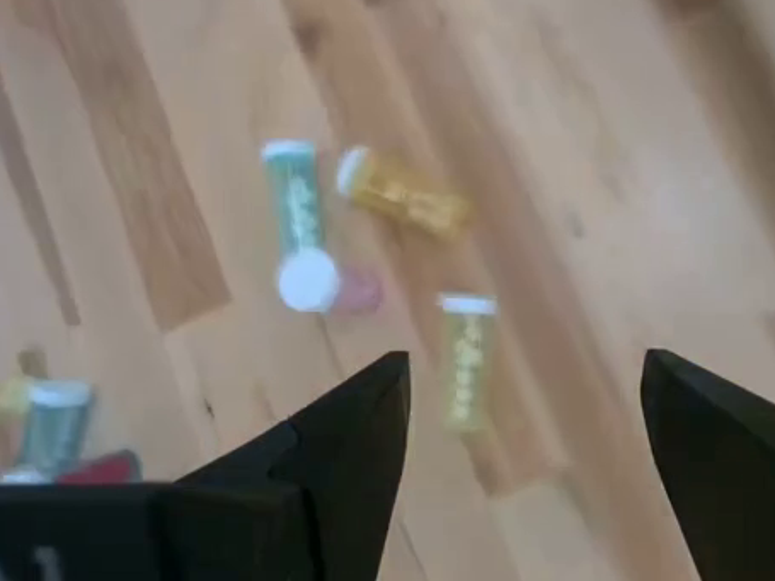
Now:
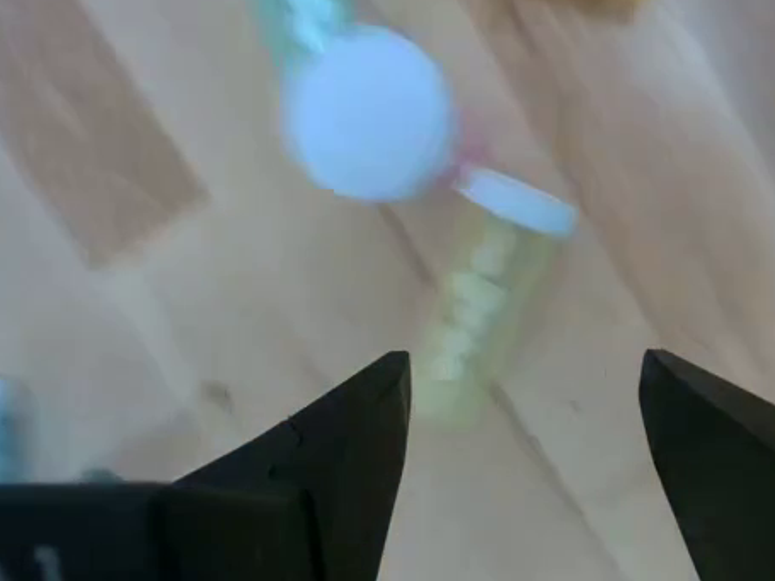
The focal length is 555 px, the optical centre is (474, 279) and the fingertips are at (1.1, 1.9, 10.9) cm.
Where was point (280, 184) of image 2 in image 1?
[272, 302]
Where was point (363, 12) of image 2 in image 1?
[325, 227]
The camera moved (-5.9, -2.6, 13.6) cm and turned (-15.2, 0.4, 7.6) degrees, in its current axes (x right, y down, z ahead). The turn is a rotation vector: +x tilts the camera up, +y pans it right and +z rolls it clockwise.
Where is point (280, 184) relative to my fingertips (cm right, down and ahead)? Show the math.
Match in image 1: (272, 302)
Lens distortion: small, but the parallax is too slight for a reliable depth
Estimated depth ≈ 15.3 cm
Right of the camera = (x − centre x) × depth / focal length = (280 − 474) × 15.3 / 555 = -5.3 cm
Down from the camera = (y − centre y) × depth / focal length = (184 − 279) × 15.3 / 555 = -2.6 cm
From the fingertips = (right, down, depth) − fingertips = (-5.3, -2.6, 15.3) − (1.1, 1.9, 10.9) = (-6.4, -4.5, 4.4) cm
Would closing now pinch that exact spot? no
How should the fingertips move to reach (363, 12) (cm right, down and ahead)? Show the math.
Match in image 1: (325, 227)
Lens distortion: small
Corrected for the turn = (325, 227) rotated by (15.2, -0.4, -7.6) degrees = (296, 94)
Parallax in y = 94 − 12 = 82 px
Pixels from centre = 94 − 279 = -185 px
Depth = (focal length × move down − pixels from centre × move ahead) / parallax = (555 × (-2.6) − (-185) × 13.6) / 82 = (-1443 − (-2516)) / 82 = 1073 / 82 = 13.1 cm
Right of the camera = (x − centre x) × depth / focal length = (363 − 474) × 13.1 / 555 = -2.6 cm
Down from the camera = (y − centre y) × depth / focal length = (12 − 279) × 13.1 / 555 = -6.3 cm
From the fingertips = (right, down, depth) − fingertips = (-2.6, -6.3, 13.1) − (1.1, 1.9, 10.9) = (-3.7, -8.2, 2.2) cm
Would closing now pinch that exact spot? no
